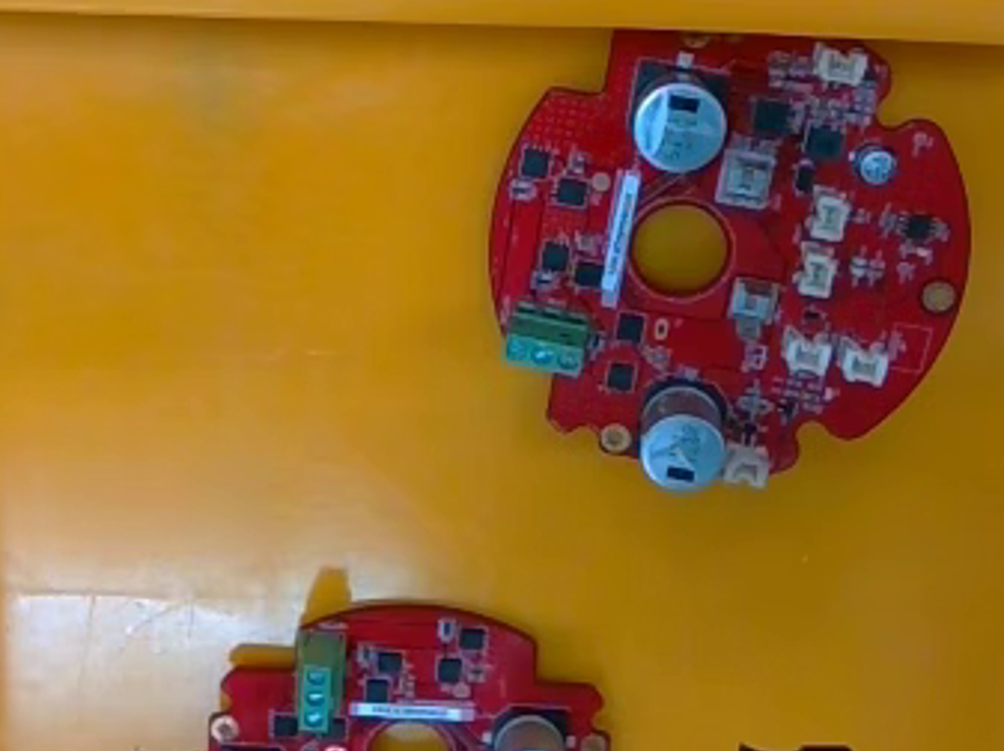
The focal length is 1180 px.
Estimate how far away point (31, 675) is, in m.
0.267
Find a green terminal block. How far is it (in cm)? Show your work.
Location: (534, 335)
Edge pixels: (507, 332), (586, 348)
Apparent span = sqrt((586 - 507)^2 + (348 - 332)^2) = 81 px
Actual span: about 1.6 cm
Distance = focal length * actual span / apparent span = 1180 * 1.6 / 81 = 23.3 cm
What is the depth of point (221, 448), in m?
0.249
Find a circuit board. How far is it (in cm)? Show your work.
Location: (847, 260)
Edge pixels: (489, 252), (962, 274)
Apparent span = sqrt((962 - 489)^2 + (274 - 252)^2) = 474 px
Actual span: about 9.1 cm
Distance = focal length * actual span / apparent span = 1180 * 9.1 / 474 = 22.7 cm
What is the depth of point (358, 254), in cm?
23.5
